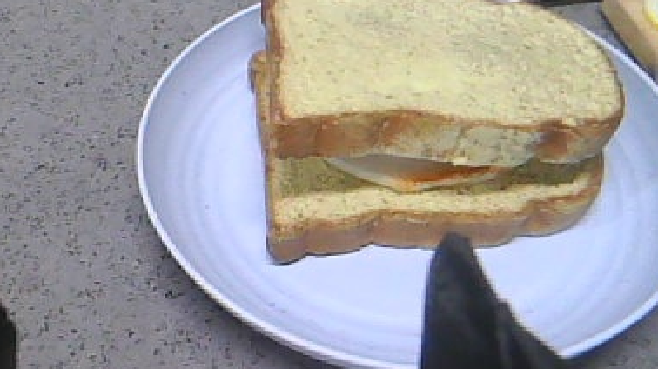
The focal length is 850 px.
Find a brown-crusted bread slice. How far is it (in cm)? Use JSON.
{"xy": [460, 79], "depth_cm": 33.4}
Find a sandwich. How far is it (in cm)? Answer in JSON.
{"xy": [420, 117], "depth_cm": 31.3}
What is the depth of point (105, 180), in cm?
38.9
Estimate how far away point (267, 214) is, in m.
0.341
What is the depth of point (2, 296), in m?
0.343
